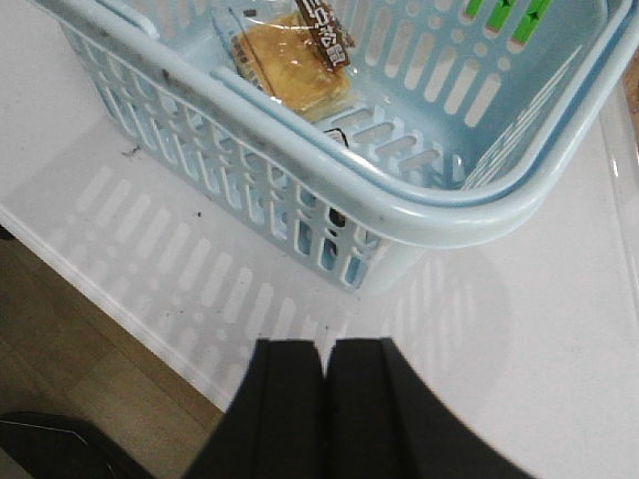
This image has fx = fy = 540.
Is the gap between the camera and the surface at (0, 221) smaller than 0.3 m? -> No.
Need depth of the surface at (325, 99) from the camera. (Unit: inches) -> Roughly 15.9 in from the viewpoint.
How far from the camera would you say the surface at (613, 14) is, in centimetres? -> The depth is 27.6 cm.
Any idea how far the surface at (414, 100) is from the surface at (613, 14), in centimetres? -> I get 18.2 cm.
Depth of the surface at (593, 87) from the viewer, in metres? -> About 0.246 m from the camera.
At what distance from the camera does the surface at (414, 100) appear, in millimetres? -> That's 444 mm.
